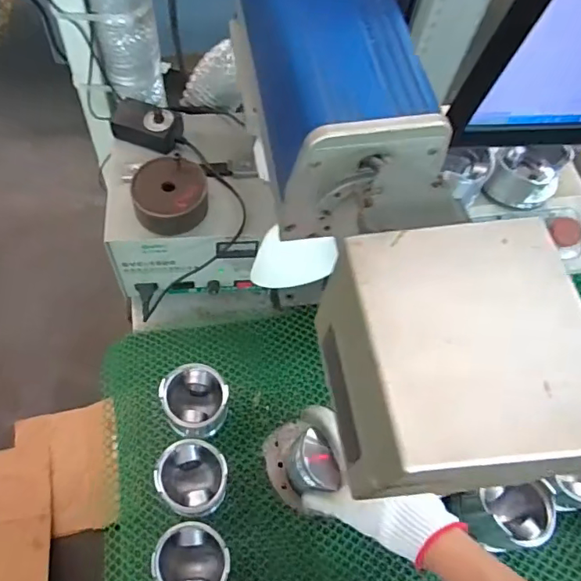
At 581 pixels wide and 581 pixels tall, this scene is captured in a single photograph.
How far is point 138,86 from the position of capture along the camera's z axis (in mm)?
698

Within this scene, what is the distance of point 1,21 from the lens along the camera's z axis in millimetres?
2143

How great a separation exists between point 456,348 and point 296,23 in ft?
0.819

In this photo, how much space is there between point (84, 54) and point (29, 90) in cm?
200.1

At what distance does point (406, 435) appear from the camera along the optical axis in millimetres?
211

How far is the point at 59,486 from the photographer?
1.229 metres

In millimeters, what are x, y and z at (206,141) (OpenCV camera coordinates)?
(-121, -193, 669)

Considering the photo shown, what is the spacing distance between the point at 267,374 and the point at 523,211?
0.424 m

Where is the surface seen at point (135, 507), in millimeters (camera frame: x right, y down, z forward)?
(-187, 259, 551)

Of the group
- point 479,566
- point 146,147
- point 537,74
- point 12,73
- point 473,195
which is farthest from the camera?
point 12,73

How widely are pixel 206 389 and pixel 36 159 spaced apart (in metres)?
1.781

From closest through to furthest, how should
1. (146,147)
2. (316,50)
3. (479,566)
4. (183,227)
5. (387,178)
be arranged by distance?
(387,178) → (316,50) → (479,566) → (183,227) → (146,147)

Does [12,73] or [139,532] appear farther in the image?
[12,73]

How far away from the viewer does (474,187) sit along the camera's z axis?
710 millimetres

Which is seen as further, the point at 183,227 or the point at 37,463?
the point at 37,463

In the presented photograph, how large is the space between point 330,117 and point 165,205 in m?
0.303

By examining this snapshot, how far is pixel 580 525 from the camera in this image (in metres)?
0.629

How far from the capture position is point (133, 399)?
61.3 centimetres

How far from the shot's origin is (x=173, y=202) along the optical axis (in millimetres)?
569

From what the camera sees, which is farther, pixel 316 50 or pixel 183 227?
pixel 183 227

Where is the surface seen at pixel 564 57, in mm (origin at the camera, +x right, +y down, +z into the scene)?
(213, -188, 484)

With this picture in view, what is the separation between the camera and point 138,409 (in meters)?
0.608

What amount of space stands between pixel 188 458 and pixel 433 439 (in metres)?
0.388
